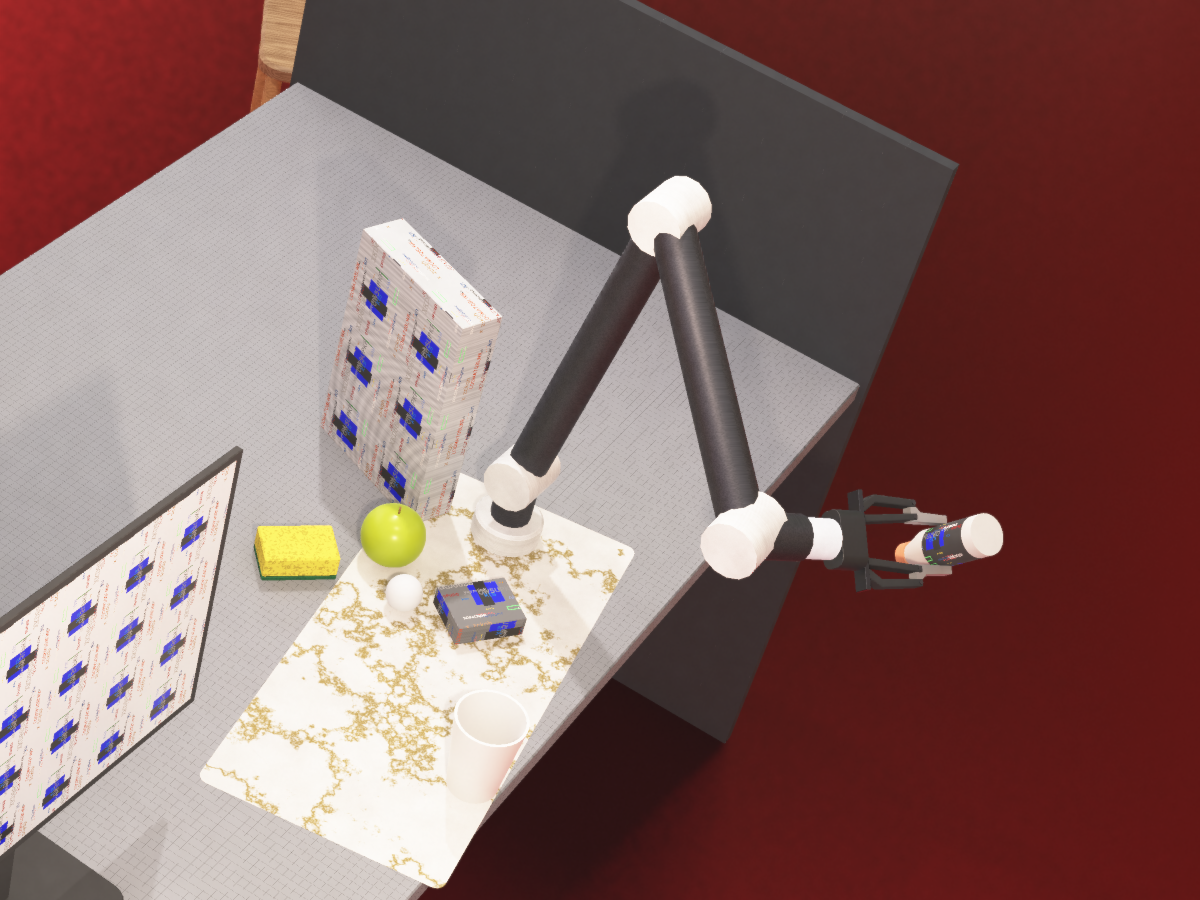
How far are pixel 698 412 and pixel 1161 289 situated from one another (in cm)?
281.0

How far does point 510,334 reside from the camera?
3.336 m

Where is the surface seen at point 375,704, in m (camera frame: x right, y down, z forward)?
(-0.248, 0.281, 2.777)

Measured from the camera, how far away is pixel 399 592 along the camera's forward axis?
2.868 metres

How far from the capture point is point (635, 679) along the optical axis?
3921mm

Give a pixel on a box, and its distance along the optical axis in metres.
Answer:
(409, 369), 2.919 metres

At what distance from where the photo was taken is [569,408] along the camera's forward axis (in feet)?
9.380

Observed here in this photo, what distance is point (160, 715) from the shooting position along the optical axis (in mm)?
2523

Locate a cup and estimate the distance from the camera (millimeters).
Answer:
(484, 743), 2627 millimeters

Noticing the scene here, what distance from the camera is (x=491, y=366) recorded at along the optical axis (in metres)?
3.275

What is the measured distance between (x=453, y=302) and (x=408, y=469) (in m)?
0.239

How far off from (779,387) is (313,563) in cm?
79.3

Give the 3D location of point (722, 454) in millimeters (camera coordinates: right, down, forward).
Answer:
(125, 5, 2559)

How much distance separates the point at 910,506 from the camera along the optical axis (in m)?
2.675

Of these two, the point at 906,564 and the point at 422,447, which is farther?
the point at 422,447

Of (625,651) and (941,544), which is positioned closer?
(941,544)

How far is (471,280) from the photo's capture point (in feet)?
11.171

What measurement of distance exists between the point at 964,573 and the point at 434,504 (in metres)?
1.573

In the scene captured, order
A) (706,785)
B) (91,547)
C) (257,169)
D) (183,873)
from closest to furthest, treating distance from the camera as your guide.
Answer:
1. (183,873)
2. (91,547)
3. (257,169)
4. (706,785)
